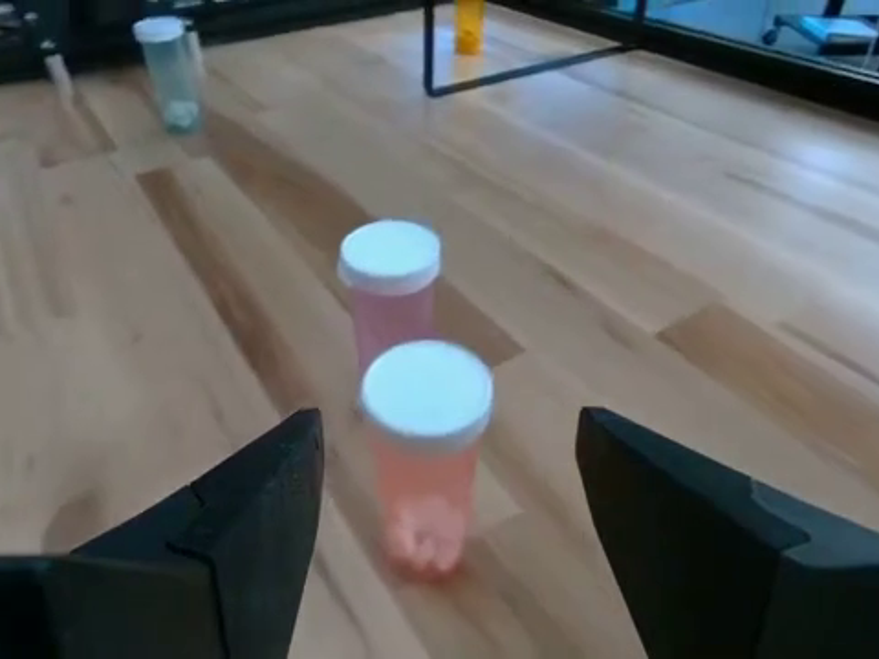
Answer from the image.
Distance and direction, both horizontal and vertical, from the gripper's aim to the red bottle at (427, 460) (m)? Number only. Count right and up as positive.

[-0.006, -0.009]

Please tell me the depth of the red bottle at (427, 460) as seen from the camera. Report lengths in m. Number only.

0.116

